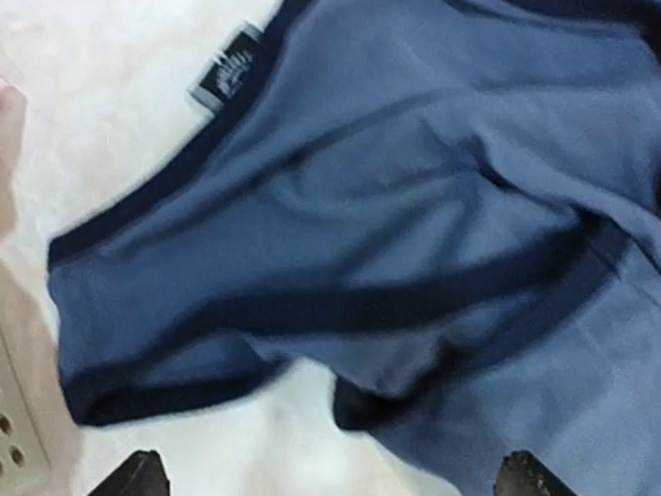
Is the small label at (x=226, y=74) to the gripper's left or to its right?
left

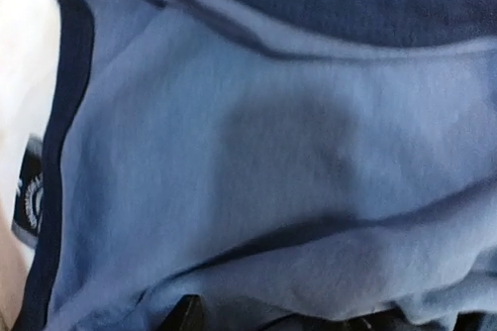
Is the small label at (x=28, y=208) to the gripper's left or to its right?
left

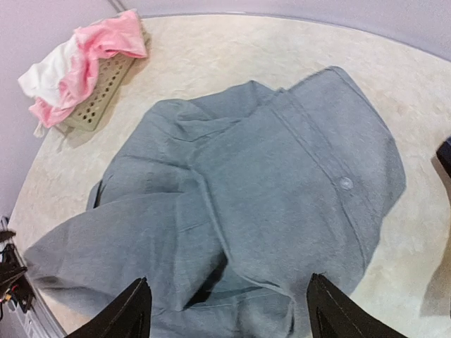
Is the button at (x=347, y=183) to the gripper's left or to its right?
right

